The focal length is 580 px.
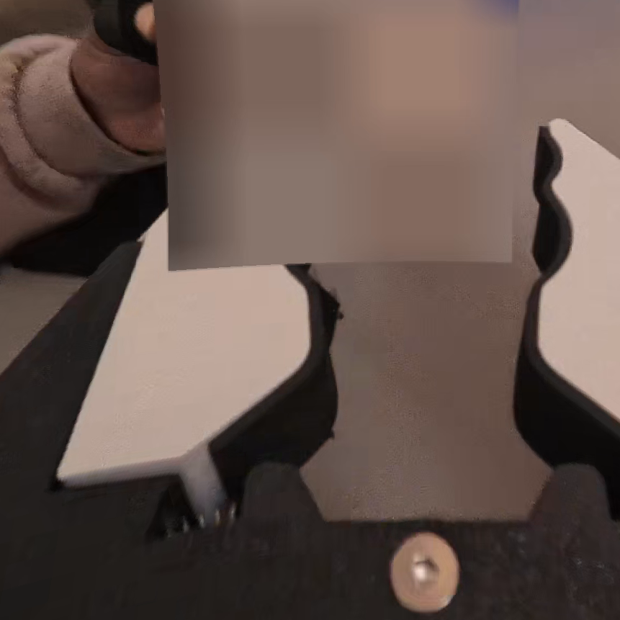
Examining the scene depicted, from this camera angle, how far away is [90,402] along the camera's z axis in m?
0.08

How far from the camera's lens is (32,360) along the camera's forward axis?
85mm

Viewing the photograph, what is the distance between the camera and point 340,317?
1.141 feet

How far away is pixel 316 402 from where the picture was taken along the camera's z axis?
79 millimetres

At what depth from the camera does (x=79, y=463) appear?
0.07 metres

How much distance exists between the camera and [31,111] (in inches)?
13.02

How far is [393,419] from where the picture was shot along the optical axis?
0.31 m

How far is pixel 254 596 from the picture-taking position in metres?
0.06
